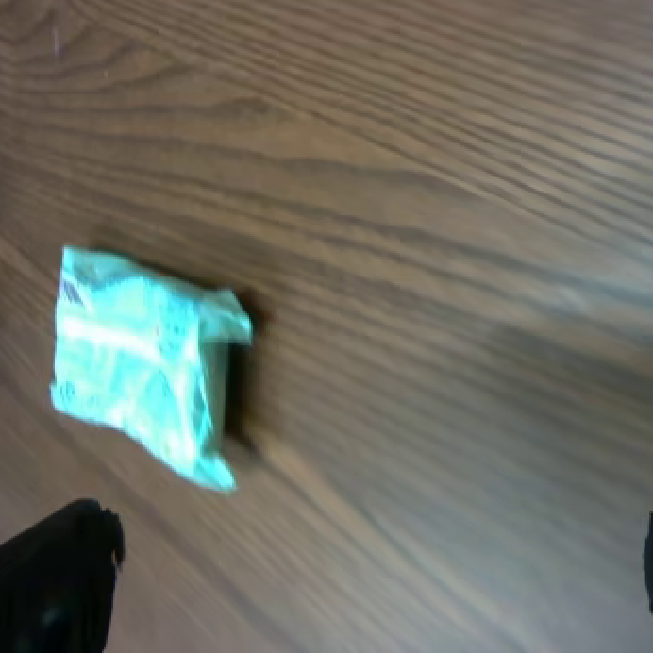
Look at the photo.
### Does the teal packet at pixel (150, 329) lie closer than 30 centimetres to the tips of the claw?
yes

